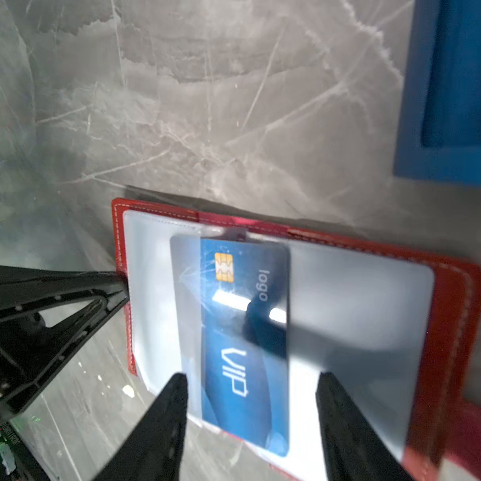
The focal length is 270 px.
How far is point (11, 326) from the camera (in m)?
0.13
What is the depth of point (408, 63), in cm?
7.6
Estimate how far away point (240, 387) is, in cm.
12.4
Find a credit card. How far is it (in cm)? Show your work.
Pixel: (244, 269)
Edge pixels: (244, 242), (244, 439)
Size in the image = 439 - 242 = 197 px
True size ≈ 8.9 cm
Depth = focal length * true size / size in the image = 270 * 8.9 / 197 = 12.2 cm
